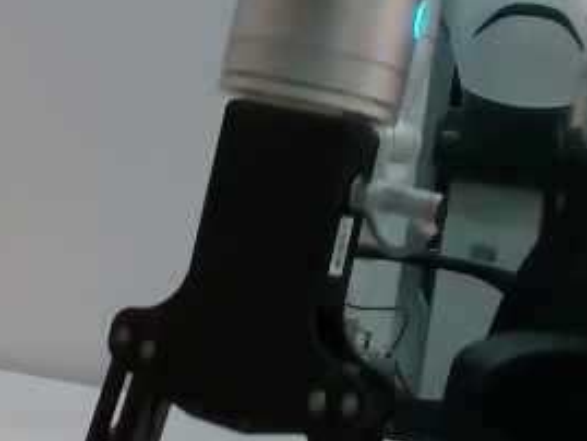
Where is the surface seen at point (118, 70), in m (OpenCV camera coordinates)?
(-0.104, -0.089, 0.781)

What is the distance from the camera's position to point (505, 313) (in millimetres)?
1966

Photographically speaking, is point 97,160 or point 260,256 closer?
point 260,256

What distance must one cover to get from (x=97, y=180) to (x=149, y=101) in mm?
57

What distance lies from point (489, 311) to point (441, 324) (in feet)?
0.301

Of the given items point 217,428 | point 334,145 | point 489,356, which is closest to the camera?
point 334,145

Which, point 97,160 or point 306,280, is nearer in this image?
point 306,280

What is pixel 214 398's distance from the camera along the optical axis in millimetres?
421

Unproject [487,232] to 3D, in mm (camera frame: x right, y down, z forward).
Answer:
(367, 22, 2548)

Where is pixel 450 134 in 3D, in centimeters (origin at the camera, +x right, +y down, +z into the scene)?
(28.4, -15.7, 241.6)

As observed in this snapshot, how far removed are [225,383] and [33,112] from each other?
408 mm

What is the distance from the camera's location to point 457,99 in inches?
97.77

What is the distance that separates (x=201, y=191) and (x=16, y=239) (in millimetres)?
117

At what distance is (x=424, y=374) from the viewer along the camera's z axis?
2535 millimetres

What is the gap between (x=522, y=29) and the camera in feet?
7.485

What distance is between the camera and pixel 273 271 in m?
0.412

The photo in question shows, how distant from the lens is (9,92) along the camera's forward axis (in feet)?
2.580

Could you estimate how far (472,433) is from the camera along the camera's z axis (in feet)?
4.526

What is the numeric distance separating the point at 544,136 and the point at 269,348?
2014 mm

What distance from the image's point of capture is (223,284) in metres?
0.418

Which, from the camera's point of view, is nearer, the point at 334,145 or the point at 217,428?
the point at 334,145

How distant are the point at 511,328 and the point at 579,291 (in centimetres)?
11.9

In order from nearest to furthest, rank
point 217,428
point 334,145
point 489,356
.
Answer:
point 334,145, point 217,428, point 489,356
